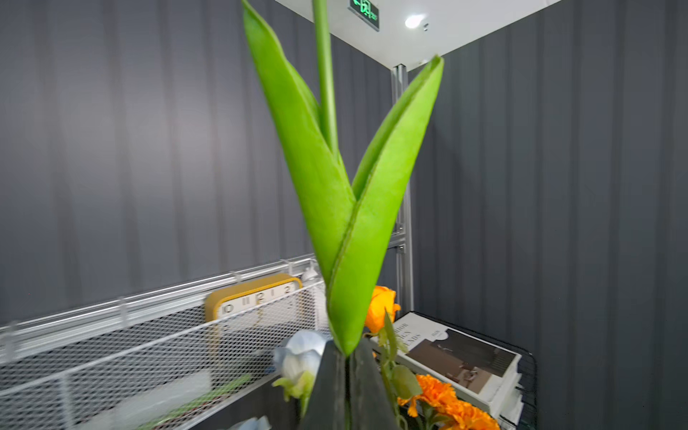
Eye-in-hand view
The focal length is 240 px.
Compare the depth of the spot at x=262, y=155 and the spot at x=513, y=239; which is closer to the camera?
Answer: The spot at x=262, y=155.
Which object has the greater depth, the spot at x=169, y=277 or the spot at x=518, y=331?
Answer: The spot at x=518, y=331.
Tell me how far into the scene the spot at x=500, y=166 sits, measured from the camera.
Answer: 56 cm.
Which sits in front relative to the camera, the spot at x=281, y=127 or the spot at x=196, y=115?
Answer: The spot at x=281, y=127.
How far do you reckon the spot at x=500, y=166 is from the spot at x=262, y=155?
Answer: 53 cm.
